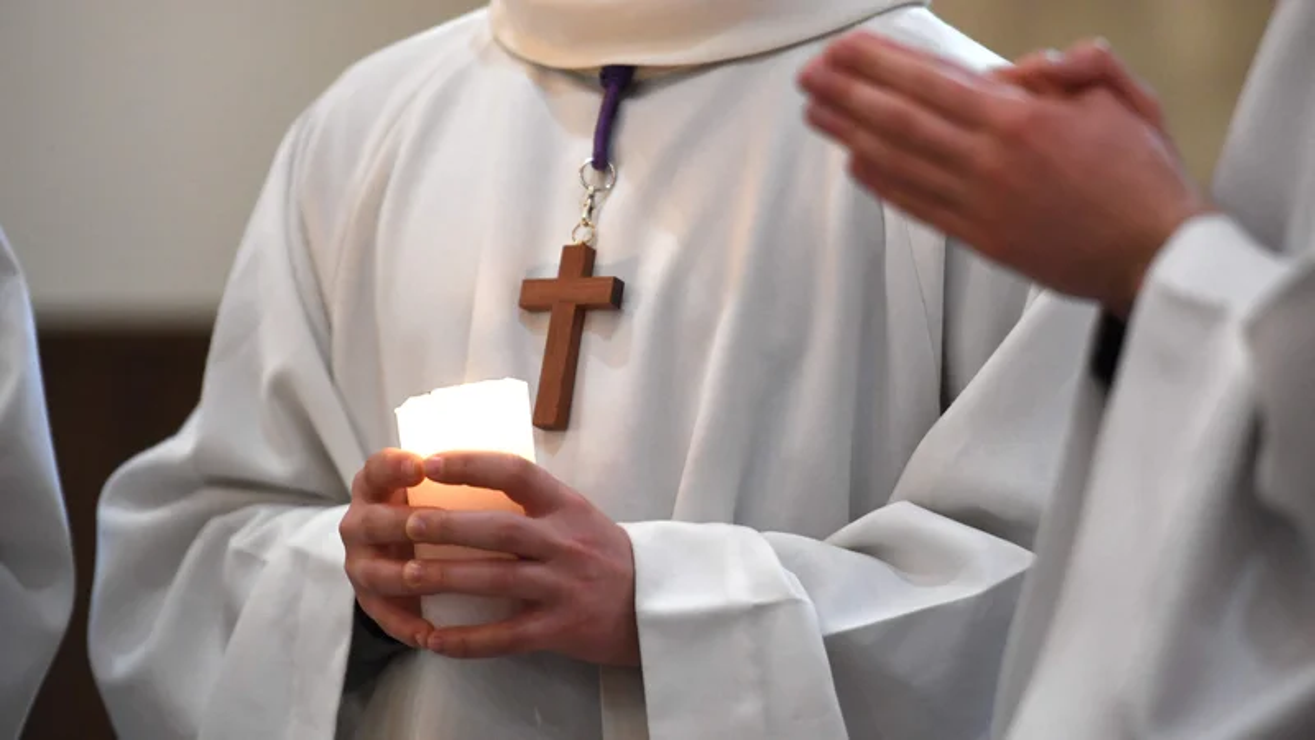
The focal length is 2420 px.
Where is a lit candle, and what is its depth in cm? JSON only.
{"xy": [466, 434], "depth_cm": 101.6}
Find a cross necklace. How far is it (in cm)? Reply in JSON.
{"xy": [577, 270], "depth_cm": 117.1}
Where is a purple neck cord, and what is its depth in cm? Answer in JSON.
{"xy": [609, 111], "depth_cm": 121.9}
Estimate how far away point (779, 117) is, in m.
1.20
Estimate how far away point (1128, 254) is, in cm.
83.5
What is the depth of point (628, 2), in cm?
121.4
